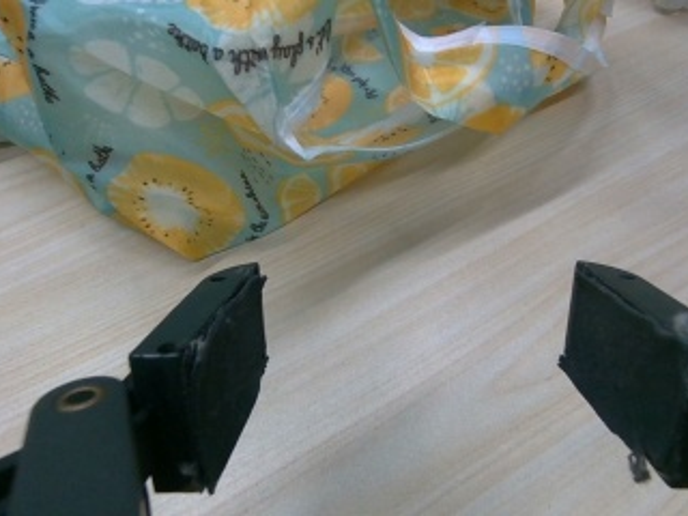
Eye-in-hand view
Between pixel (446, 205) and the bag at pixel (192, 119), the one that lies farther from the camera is pixel (446, 205).
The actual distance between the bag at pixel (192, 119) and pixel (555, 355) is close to 5.3 inches.
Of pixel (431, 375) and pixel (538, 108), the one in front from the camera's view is pixel (431, 375).
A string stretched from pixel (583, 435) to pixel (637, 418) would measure 2.6 inches.
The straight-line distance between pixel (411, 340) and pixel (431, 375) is 0.5 inches.
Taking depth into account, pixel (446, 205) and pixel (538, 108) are 3.1 inches apart.
